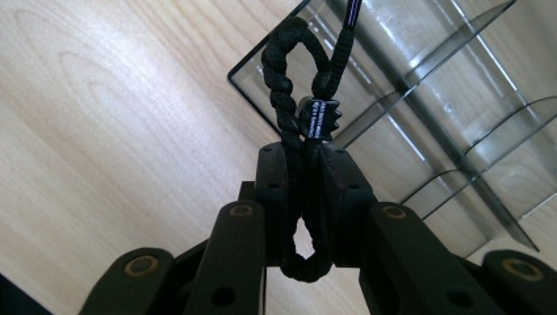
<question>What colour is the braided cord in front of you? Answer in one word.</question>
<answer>Black</answer>
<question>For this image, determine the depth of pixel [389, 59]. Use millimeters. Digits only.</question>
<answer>158</answer>
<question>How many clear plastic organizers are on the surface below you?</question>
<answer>One</answer>
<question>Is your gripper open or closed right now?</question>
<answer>Closed on a cord</answer>
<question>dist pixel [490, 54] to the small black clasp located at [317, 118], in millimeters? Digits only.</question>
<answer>136</answer>
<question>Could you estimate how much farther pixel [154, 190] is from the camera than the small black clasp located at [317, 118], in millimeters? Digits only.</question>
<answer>89</answer>
